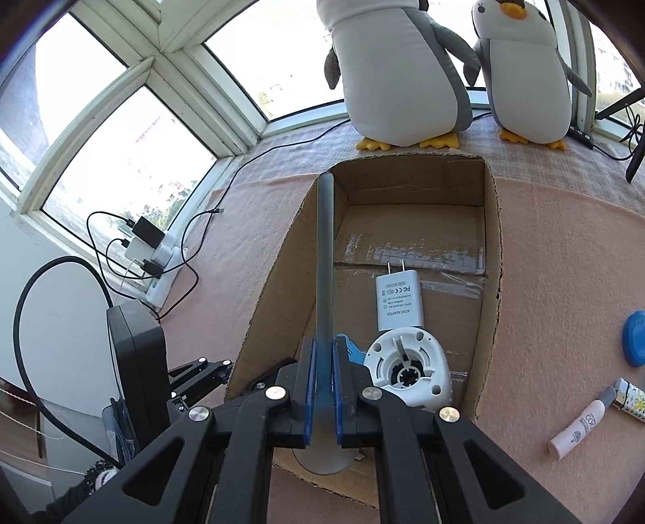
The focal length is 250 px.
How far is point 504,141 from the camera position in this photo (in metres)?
0.230

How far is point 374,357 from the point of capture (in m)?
0.150

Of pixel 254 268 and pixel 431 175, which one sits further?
pixel 254 268

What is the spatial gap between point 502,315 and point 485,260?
5.0 centimetres

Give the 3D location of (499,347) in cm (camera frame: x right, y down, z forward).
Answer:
(13.7, 5.2, 15.5)

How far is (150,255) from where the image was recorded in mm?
408

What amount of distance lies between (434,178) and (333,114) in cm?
32.4

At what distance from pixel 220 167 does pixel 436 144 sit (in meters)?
0.504

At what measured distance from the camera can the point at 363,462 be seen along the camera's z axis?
0.494ft

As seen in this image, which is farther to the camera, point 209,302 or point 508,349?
point 209,302

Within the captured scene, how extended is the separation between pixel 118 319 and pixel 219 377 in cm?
11.5

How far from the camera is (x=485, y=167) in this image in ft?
0.524

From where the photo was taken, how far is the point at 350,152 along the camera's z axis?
1.151 feet

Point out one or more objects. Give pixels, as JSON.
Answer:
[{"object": "patterned tube", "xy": [629, 398]}, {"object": "open cardboard box", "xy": [492, 258]}, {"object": "white tube", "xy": [579, 431]}, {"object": "blue round lid", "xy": [634, 336]}]

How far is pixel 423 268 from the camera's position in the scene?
8.25 inches

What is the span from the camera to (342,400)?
74 mm

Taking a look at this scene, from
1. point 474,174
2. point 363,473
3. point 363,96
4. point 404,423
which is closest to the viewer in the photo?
point 404,423

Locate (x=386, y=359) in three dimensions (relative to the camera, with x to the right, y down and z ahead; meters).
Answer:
(0.039, 0.049, 0.147)
